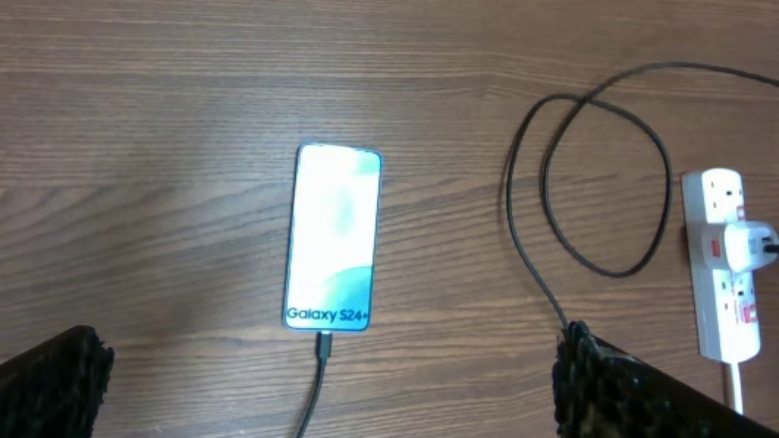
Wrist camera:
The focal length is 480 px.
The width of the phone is 7.3 cm.
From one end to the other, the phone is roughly 15.8 cm.
